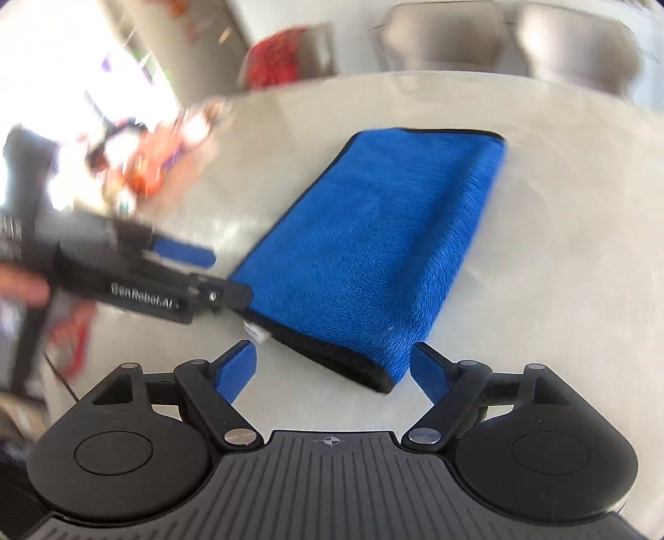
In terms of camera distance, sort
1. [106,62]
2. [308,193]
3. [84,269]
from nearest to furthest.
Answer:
[84,269]
[308,193]
[106,62]

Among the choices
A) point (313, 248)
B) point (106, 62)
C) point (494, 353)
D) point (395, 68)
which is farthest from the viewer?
point (106, 62)

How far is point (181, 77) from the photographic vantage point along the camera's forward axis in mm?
2198

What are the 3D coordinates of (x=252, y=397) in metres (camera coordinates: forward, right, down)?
(0.212, -0.059, 0.090)

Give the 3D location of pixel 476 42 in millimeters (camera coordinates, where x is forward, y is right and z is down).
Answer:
(721, 473, -764)

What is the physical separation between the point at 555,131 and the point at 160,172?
0.690m

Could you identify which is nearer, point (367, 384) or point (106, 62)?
point (367, 384)

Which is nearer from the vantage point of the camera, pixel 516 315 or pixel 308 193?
pixel 516 315

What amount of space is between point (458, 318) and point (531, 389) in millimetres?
134

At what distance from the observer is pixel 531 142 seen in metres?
0.293

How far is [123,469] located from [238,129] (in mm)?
702

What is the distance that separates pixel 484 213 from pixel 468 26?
0.939 meters

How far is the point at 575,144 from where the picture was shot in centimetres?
26.8

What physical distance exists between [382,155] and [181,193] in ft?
1.182

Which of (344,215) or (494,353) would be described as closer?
(494,353)

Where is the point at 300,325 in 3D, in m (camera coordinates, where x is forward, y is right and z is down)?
(0.231, -0.024, 0.037)

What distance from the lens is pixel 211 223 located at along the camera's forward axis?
38.4 centimetres

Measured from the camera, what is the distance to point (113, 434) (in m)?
0.049

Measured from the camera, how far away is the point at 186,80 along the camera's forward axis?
7.364ft

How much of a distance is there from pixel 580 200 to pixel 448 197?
13.8cm

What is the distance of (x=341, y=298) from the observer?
23.4 centimetres

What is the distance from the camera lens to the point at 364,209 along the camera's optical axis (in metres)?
0.294

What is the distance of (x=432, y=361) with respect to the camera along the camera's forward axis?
10.2cm
